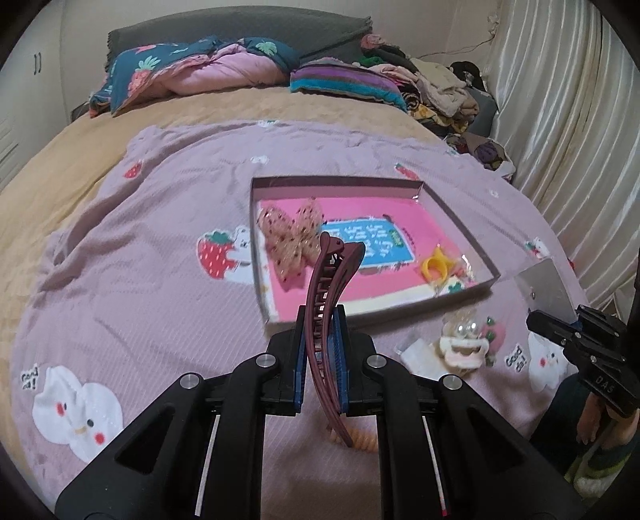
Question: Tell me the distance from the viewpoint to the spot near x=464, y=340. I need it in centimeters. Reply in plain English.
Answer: The spot near x=464, y=340 sits 21.4 cm from the camera.

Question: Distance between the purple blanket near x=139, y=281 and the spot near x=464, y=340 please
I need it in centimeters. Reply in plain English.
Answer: The 3D distance between the purple blanket near x=139, y=281 and the spot near x=464, y=340 comes to 35.9 cm.

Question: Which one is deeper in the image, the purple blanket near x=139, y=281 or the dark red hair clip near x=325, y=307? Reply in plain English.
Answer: Between the dark red hair clip near x=325, y=307 and the purple blanket near x=139, y=281, the object deeper in the scene is the purple blanket.

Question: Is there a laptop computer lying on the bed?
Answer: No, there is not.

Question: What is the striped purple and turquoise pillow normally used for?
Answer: It is normally used to support the head while a person rests or sleeps.

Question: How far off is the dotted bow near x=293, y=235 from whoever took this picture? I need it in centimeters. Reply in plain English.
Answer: In camera coordinates, the dotted bow near x=293, y=235 has a depth of 27.3 cm.

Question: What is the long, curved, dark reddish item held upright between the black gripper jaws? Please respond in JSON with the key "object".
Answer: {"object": "hair clip"}

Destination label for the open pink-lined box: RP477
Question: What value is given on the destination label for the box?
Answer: RP477

